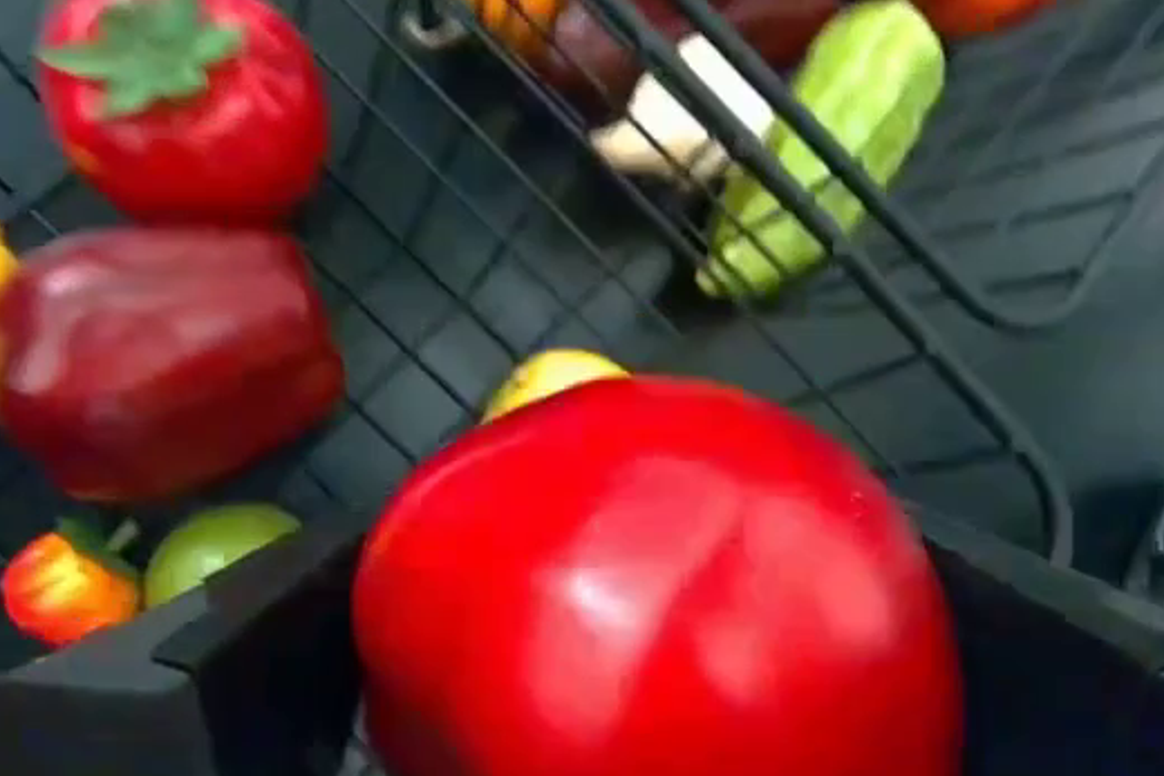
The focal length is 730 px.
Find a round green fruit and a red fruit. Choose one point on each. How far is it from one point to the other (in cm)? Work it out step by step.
Round green fruit: pixel (222, 533), depth ≈ 18.3 cm
Red fruit: pixel (656, 629), depth ≈ 6.2 cm
Difference in the image plane ≈ 9.6 cm
Depth difference = 18.3 − 6.2 = 12.1 cm
Distance = √(difference in the image plane² + depth difference²) = √(9.6² + 12.1²) = 15.4 cm
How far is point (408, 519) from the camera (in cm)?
7.7
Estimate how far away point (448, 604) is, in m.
0.069
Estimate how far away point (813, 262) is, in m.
0.243
